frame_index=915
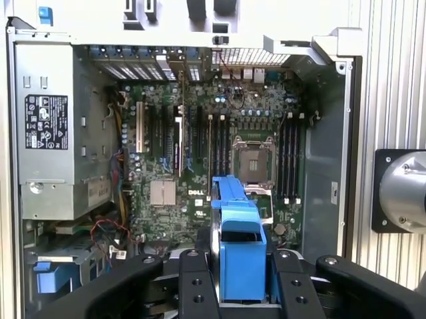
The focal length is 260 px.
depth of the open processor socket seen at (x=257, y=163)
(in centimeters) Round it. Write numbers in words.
Forty-six centimetres

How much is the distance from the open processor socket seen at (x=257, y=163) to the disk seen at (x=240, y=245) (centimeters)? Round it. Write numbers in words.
Thirty-five centimetres

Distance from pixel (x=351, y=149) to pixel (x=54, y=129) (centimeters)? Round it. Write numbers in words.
Thirty-six centimetres

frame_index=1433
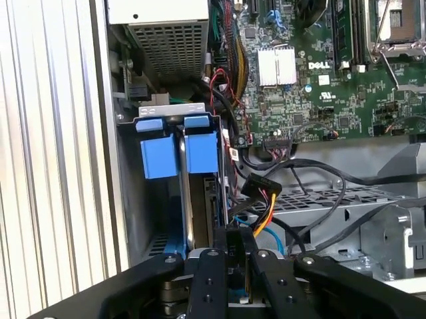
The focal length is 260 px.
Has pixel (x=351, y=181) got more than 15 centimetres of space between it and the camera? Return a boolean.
True

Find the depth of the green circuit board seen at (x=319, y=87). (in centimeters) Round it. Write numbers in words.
Thirty-two centimetres

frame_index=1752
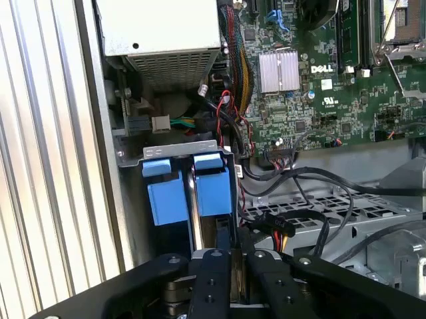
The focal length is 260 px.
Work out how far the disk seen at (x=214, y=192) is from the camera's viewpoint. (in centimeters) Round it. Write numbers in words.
Sixteen centimetres

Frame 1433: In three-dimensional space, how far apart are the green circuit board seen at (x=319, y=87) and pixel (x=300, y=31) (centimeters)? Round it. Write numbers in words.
Seven centimetres

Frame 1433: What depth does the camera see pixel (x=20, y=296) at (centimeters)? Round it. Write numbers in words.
Thirty-three centimetres

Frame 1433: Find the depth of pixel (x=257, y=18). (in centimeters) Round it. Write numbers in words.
Thirty-one centimetres

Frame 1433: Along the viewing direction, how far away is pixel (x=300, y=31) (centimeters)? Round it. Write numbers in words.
Thirty-two centimetres

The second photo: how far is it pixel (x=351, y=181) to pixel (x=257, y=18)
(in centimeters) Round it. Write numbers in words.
Twenty-three centimetres

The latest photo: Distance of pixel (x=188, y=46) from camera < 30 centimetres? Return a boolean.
True

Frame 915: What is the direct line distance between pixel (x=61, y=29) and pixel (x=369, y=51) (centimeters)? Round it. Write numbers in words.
Fifty centimetres

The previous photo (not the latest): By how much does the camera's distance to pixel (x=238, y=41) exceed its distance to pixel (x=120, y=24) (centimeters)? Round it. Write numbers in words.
Eight centimetres

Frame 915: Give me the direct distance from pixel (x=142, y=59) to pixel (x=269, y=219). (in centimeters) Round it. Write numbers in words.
Thirty-one centimetres

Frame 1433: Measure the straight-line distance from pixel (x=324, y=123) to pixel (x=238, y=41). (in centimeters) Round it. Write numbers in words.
Fifteen centimetres

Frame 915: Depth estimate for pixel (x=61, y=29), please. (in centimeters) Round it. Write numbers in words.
Thirty centimetres

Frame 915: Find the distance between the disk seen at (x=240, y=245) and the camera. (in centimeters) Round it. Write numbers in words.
Twelve centimetres

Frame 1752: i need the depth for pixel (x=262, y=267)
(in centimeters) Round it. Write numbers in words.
Ten centimetres

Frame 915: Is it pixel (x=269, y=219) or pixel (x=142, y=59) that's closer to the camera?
Pixel (x=142, y=59)

